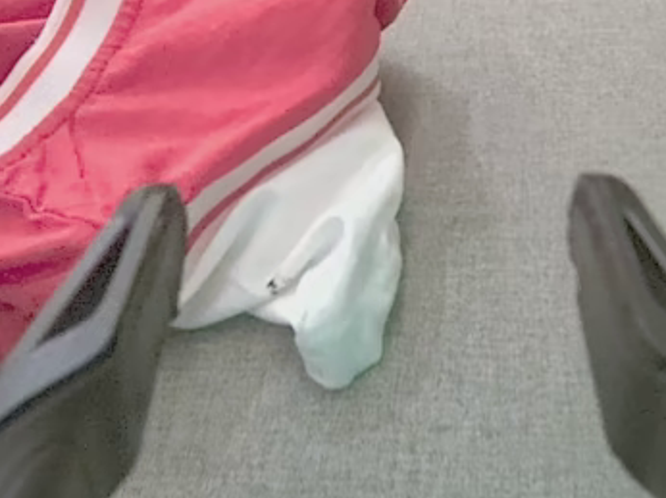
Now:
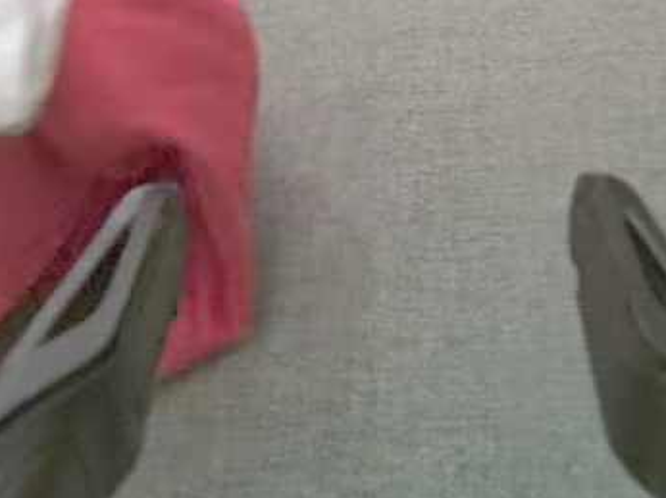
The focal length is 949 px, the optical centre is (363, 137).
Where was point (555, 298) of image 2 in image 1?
[583, 397]
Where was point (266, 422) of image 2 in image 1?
[317, 494]
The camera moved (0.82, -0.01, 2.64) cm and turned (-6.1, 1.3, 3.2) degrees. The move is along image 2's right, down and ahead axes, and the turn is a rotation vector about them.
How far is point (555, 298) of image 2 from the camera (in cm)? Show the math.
Match in image 1: (583, 397)
Lens distortion: small
With the camera's turn undone = (583, 397) rotated by (6.1, -1.3, -3.2) degrees = (567, 278)
Shift in y = 278 - 298 = -20 px
Pixels from centre = 278 - 137 = 141 px
Depth = (focal length · move down - pixels from centre · move ahead) / shift = (949 · (-0.01) - 141 · 2.64) / (-20) = (-9.49 - 372.24) / (-20) = -381.73 / (-20) = 19.1 cm
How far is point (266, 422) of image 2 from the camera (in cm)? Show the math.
Match in image 1: (317, 494)
Lens distortion: small
With the camera's turn undone = (317, 494) rotated by (6.1, -1.3, -3.2) degrees = (314, 386)
Shift in x = 314 - 266 = 48 px
Pixels from centre = 314 - 363 = -49 px
Depth = (focal length · move right - pixels from centre · move ahead) / shift = (949 · 0.82 - (-49) · 2.64) / 48 = (778.18 - (-129.36)) / 48 = 907.54 / 48 = 18.9 cm
